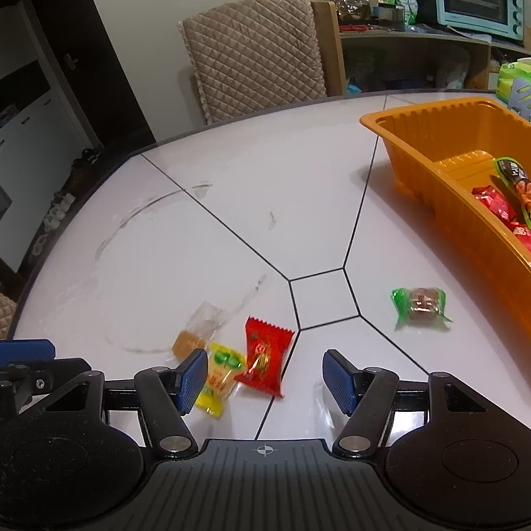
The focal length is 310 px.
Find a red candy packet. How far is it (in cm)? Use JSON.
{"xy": [268, 341], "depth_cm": 19.4}
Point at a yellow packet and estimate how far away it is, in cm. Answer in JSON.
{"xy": [225, 361], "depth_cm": 19.9}
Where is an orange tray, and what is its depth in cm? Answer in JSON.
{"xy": [441, 147], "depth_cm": 27.9}
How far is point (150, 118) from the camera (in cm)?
115.6
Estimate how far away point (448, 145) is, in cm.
27.9
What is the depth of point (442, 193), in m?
0.201
